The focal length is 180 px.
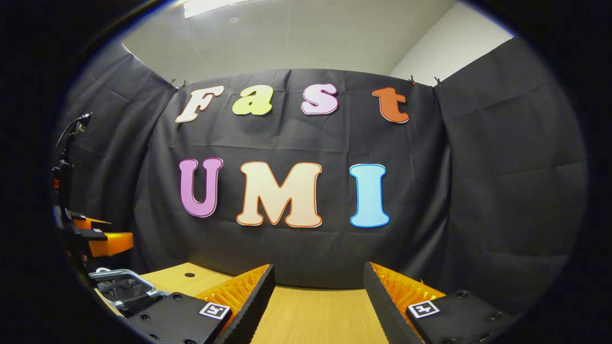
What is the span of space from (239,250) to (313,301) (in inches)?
15.93

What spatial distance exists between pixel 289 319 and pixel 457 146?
1212mm

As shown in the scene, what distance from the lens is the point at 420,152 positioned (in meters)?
0.765

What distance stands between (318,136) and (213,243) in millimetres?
754

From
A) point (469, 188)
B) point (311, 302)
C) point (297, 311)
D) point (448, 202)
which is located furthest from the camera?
point (448, 202)

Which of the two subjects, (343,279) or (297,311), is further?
(343,279)

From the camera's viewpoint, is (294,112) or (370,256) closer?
(370,256)

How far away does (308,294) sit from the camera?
0.592 m

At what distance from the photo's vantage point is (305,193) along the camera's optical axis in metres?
0.733

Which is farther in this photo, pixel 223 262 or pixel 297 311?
pixel 223 262

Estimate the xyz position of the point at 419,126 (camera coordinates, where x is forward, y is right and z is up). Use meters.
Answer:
(0.815, 0.610, 0.299)

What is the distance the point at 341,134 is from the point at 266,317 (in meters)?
0.911

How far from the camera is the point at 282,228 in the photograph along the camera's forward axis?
698 millimetres

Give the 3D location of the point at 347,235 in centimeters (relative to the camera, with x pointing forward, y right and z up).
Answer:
(66.7, 16.5, -29.2)

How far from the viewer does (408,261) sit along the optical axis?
2.088ft

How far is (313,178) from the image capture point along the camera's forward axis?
75.2 cm

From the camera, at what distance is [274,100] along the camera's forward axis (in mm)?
873

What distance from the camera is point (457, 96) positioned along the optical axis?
704 millimetres

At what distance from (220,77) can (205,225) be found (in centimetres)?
107.4

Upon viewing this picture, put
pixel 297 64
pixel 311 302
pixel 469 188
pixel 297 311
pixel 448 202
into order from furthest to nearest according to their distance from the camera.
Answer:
pixel 297 64 → pixel 448 202 → pixel 469 188 → pixel 311 302 → pixel 297 311

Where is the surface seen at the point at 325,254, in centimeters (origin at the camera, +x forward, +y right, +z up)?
(65.7, 7.4, -38.1)

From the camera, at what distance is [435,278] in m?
0.596

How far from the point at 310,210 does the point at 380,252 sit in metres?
0.368
